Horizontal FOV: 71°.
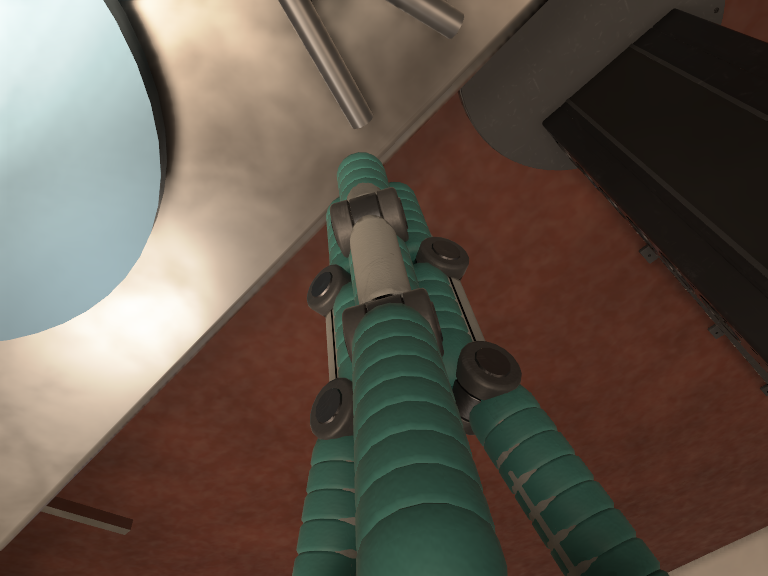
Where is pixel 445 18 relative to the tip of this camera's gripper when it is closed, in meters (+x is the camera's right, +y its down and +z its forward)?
(0.031, -0.092, 0.058)

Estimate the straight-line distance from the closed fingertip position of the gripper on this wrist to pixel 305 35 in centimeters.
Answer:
10.4

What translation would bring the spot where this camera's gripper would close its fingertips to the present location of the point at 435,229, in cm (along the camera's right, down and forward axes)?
(13.3, -12.2, 116.5)

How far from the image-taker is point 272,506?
201.4 centimetres

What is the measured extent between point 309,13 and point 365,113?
49 millimetres

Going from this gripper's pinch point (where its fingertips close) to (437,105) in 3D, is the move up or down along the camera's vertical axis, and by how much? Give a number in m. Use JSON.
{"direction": "up", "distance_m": 0.067}

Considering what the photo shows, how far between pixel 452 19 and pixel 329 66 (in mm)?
57

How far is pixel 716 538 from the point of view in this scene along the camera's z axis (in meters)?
2.669

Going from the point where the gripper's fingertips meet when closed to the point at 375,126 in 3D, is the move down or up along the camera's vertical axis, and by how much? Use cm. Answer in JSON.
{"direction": "up", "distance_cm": 5.7}

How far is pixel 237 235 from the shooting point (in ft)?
0.980

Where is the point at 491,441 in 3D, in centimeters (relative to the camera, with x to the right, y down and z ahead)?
(2.3, 3.3, 11.4)

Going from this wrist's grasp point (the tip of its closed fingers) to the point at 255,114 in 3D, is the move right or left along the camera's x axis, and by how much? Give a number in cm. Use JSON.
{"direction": "left", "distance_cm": 5.8}

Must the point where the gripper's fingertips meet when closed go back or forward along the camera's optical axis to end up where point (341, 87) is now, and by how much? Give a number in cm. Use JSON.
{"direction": "forward", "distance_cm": 7.0}

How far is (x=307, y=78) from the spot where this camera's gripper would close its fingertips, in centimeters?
11.1

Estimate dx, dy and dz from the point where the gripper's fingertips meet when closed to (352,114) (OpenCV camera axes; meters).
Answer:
(-0.011, -0.057, 0.079)

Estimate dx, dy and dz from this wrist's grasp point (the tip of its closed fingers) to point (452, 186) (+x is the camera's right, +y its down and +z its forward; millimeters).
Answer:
(167, -216, 1097)

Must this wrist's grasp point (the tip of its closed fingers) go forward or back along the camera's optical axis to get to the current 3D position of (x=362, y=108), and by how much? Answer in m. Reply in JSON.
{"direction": "forward", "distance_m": 0.079}

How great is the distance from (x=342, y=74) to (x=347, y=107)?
0.015 metres

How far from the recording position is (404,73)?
0.255 m

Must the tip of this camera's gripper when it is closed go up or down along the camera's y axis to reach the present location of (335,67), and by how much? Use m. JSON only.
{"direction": "up", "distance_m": 0.073}
